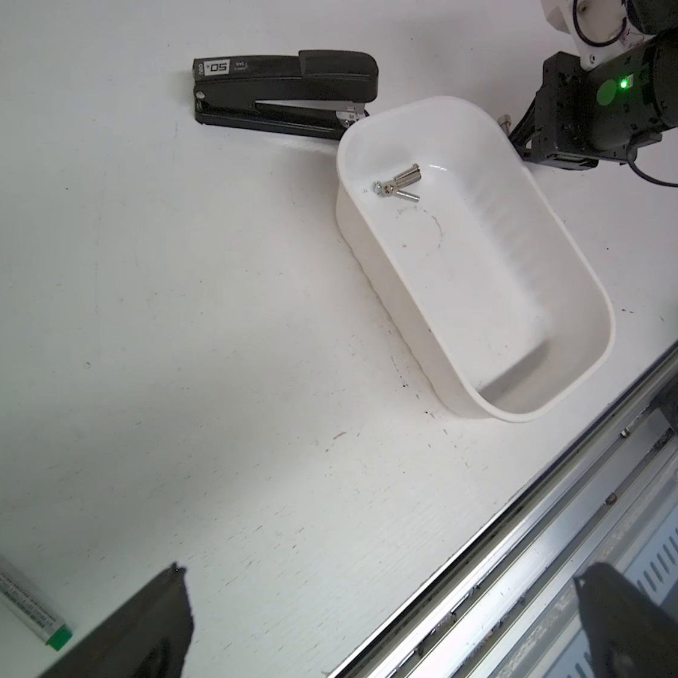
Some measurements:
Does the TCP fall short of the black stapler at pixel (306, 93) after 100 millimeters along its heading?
yes
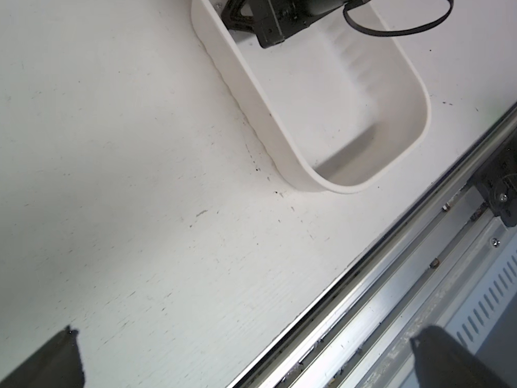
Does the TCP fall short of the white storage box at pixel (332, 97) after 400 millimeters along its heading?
no
